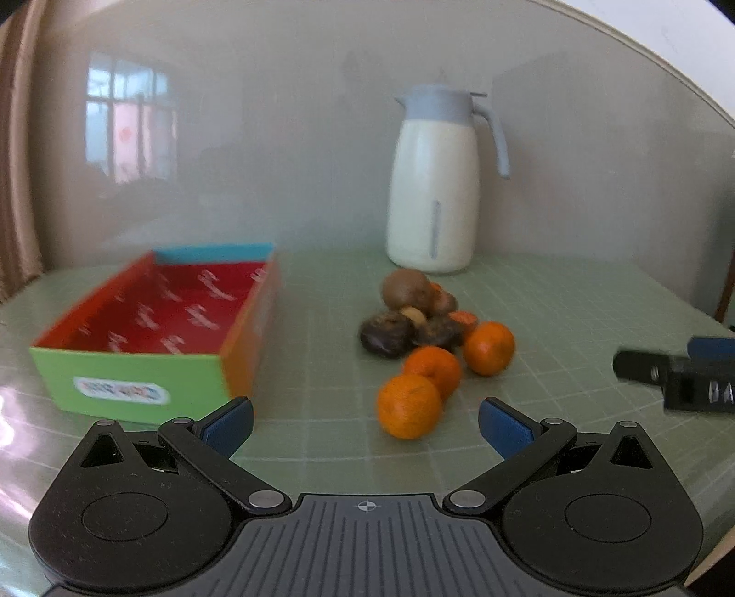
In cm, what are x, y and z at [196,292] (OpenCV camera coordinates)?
(-20.6, -3.0, 38.0)

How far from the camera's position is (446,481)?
17.0 cm

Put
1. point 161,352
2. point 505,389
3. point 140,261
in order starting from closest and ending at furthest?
point 505,389 < point 161,352 < point 140,261

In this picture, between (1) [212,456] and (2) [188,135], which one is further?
(2) [188,135]

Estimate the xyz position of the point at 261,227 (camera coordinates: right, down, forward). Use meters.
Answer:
(-0.177, -0.150, 0.540)

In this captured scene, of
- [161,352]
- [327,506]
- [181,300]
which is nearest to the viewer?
[327,506]

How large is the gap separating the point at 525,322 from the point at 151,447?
35.7 centimetres

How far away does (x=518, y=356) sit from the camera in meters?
0.286

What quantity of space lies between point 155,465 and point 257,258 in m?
0.326

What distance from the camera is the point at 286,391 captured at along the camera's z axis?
23.8 centimetres

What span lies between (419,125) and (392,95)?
0.417ft

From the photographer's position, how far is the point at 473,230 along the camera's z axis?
0.461 metres

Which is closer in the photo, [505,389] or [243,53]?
[505,389]

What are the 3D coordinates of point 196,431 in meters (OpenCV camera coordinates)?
(-0.051, 0.034, 0.090)

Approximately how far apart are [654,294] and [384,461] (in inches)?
22.82

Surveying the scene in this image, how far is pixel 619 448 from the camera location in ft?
0.234

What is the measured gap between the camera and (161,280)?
37.2cm

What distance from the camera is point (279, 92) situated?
0.449 metres

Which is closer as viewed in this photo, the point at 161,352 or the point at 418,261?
the point at 161,352

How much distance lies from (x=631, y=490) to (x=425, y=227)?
16.35 inches

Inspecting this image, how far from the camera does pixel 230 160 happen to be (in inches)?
19.20

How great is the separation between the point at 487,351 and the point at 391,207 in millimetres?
291

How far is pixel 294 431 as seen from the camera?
0.203 metres
